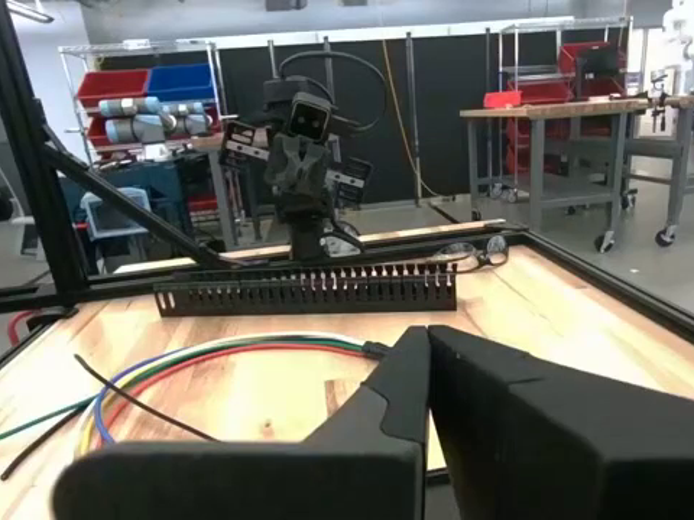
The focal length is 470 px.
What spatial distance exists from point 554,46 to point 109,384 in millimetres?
5187

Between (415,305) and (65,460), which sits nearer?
(65,460)

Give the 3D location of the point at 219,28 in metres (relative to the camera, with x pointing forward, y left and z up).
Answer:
(4.664, 1.239, 2.265)

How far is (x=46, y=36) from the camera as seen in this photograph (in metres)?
4.562

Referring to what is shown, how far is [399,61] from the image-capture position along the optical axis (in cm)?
457.2

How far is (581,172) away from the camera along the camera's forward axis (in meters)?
3.584

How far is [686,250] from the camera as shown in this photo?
293.8 centimetres

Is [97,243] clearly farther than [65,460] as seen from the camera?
Yes

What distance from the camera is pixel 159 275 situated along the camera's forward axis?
781 millimetres

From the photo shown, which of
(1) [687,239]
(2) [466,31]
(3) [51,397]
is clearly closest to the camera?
(3) [51,397]

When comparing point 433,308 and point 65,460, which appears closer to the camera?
point 65,460

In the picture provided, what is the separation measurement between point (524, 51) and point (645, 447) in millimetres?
5270

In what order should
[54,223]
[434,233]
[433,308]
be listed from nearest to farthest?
[433,308], [54,223], [434,233]

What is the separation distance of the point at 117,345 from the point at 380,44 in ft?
14.980

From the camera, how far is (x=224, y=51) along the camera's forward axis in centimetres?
459.6

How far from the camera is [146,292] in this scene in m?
0.747

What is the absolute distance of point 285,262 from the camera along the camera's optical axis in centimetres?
74.6

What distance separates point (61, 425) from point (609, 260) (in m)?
3.193

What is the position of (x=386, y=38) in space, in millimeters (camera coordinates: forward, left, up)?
(4532, -393, 2154)

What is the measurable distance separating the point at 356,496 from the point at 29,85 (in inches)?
31.88

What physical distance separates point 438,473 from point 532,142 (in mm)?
3058

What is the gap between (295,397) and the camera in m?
0.430

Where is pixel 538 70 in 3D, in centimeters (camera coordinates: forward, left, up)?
(458.1, -193.2, 191.5)
